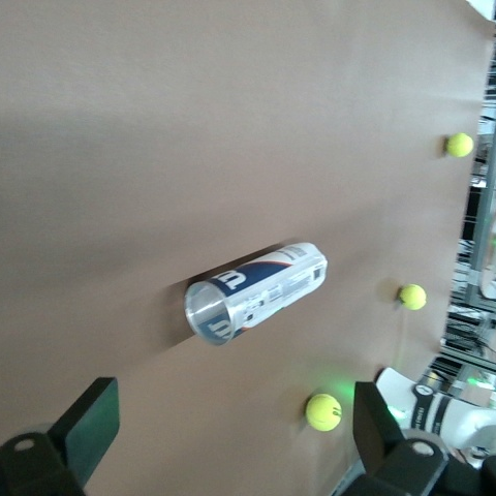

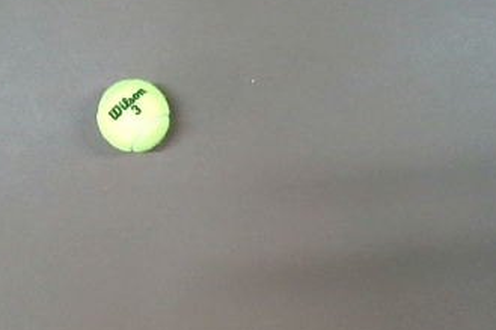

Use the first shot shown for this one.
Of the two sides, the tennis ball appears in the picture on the right.
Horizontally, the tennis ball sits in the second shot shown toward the left.
